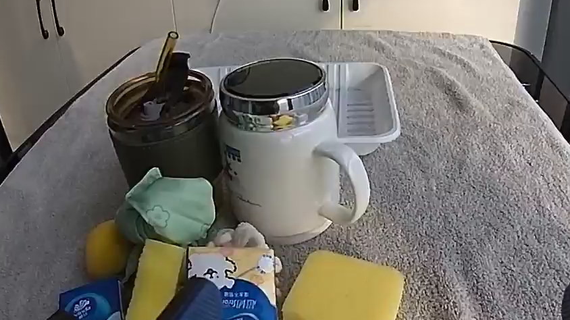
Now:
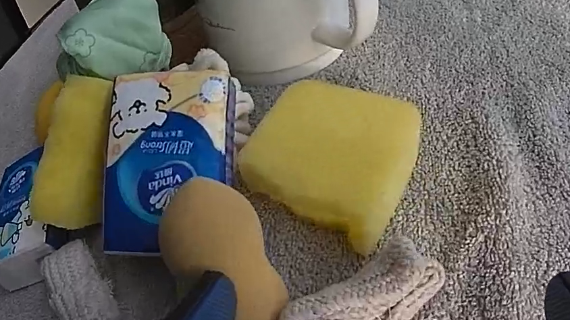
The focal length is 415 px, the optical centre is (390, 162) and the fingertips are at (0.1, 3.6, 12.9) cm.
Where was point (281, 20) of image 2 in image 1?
[297, 202]
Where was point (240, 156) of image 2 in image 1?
[283, 307]
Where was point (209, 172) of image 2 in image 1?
out of view
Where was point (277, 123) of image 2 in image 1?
[306, 283]
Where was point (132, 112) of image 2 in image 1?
[207, 277]
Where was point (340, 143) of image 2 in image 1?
[352, 299]
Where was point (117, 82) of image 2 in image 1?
[190, 252]
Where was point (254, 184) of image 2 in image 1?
out of view
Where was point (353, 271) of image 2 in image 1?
out of view
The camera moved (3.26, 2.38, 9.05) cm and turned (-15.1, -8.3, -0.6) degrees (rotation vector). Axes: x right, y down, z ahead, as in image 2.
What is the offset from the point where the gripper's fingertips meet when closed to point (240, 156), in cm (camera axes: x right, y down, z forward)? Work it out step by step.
Match in image 1: (283, 307)
Lens distortion: significant, but it mostly cancels in the depth
Corrected for the turn = (283, 307) rotated by (15.1, 8.3, 0.6) degrees = (349, 189)
Disparity in x = 349 - 240 = 109 px
Pixels from centre = 349 - 390 = -41 px
Depth = (focal length * move right - pixels from centre * move ahead) / disparity = (415 * 3.26 - (-41) * 9.05) / 109 = (1352.9 - (-371.05)) / 109 = 1723.95 / 109 = 15.8 cm
Right of the camera ~ -6.0 cm
Down from the camera ~ -0.2 cm
Offset = (right, down, depth) - fingertips = (-6.0, -0.2, 15.8) - (0.1, 3.6, 12.9) = (-6.1, -3.8, 2.9) cm
Between the fingers? no
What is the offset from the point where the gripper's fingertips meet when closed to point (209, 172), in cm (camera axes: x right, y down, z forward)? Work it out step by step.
Match in image 1: out of view, so can't triangulate
Estimated depth ~ 14.5 cm
Right of the camera ~ -6.8 cm
Down from the camera ~ 0.4 cm
Offset = (right, down, depth) - fingertips = (-6.8, 0.4, 14.5) - (0.1, 3.6, 12.9) = (-6.9, -3.2, 1.6) cm
Between the fingers? no
